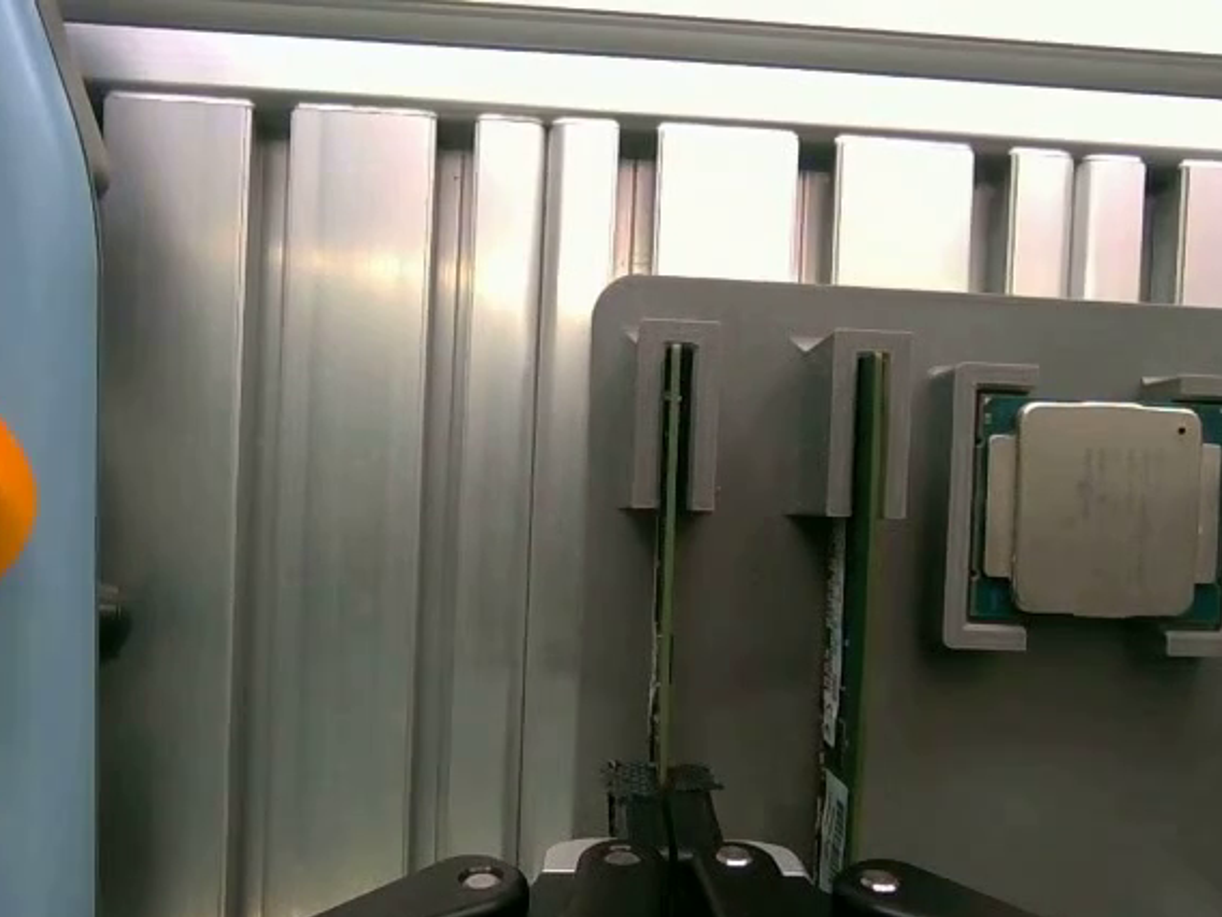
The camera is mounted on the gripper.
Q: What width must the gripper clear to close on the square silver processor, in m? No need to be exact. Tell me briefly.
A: About 0.04 m across.
